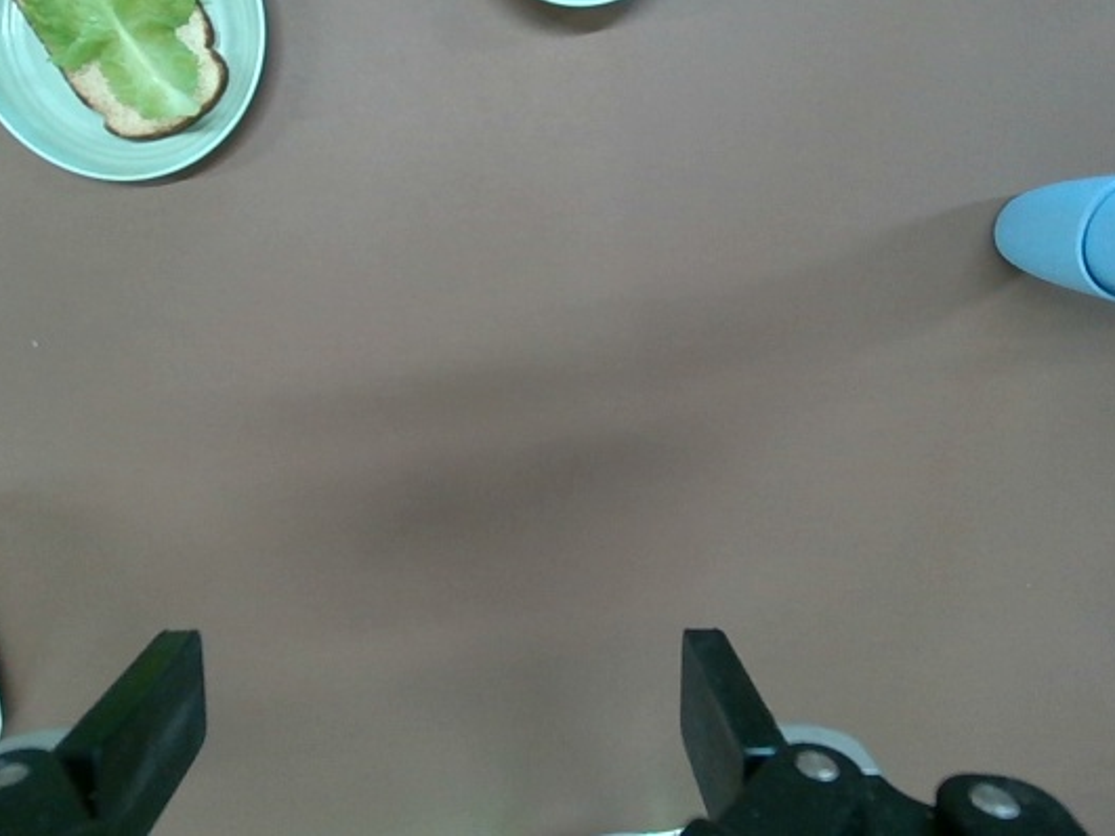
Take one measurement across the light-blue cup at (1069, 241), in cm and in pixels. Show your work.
Physical span ~ 6.7 cm
Endpoints: (1062, 285), (1081, 180)
Span in pixels = sqrt((1081 - 1062)**2 + (285 - 180)**2) = 107 px
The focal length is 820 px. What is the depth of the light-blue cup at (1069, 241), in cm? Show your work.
Depth = focal length * physical span / span in pixels = 820 * 6.7 / 107 = 51.3 cm
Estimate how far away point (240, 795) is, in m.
0.664
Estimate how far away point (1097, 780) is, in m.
0.667
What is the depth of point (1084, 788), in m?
0.668
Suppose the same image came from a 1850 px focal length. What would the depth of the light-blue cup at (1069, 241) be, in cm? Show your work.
Depth = focal length * physical span / span in pixels = 1850 * 6.7 / 107 = 115.8 cm
